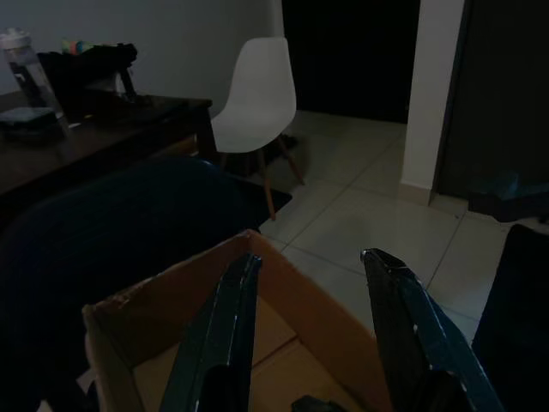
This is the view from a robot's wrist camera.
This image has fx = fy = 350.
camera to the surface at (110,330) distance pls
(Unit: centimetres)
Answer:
56.4 centimetres
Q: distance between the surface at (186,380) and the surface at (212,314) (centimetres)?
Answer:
1.6 centimetres
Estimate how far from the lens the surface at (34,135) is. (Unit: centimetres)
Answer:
90.1 centimetres
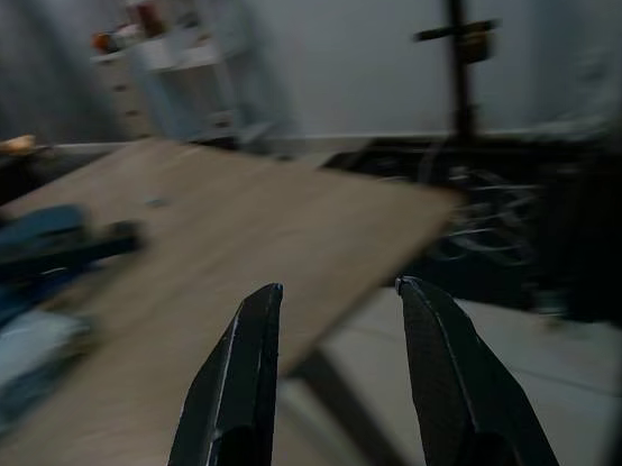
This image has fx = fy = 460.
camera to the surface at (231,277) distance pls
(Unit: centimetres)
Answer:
37.3 centimetres
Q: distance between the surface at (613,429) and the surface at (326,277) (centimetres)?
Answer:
84.3 centimetres
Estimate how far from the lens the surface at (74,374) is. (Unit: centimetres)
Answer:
32.4 centimetres
